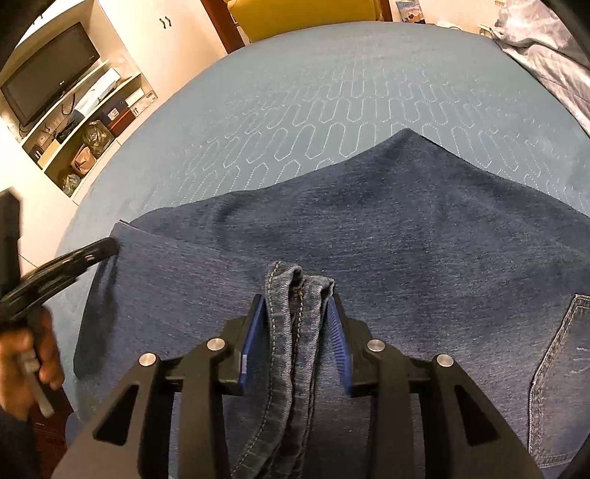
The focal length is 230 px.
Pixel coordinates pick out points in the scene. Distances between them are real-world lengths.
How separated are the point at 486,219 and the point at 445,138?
0.381 feet

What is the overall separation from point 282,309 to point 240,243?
0.078 m

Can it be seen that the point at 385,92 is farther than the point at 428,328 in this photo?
Yes

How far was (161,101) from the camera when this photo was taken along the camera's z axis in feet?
4.450

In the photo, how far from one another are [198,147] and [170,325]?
274 millimetres

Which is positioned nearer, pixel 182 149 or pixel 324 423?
pixel 324 423

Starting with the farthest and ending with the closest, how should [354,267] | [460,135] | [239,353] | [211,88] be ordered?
1. [211,88]
2. [460,135]
3. [354,267]
4. [239,353]

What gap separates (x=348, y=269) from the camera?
0.460 ft

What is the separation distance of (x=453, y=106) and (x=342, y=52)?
37.2cm

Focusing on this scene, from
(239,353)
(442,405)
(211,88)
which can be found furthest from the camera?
(211,88)

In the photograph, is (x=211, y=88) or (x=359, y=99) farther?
(x=211, y=88)

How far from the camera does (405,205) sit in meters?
0.151

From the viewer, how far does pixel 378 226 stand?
0.148 meters

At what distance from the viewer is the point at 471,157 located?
0.168 meters

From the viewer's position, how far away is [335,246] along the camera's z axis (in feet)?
0.497

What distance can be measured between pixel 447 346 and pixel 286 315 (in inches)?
3.65

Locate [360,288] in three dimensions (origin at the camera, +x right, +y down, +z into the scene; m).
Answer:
(0.039, 0.029, 0.132)

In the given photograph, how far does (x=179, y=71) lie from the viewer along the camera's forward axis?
139.2 cm

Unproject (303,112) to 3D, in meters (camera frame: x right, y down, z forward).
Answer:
(0.011, -0.172, 0.280)

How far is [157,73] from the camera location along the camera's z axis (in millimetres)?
1224

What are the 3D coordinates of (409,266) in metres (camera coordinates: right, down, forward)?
(0.070, 0.016, 0.128)

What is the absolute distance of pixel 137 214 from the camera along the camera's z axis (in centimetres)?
28.1
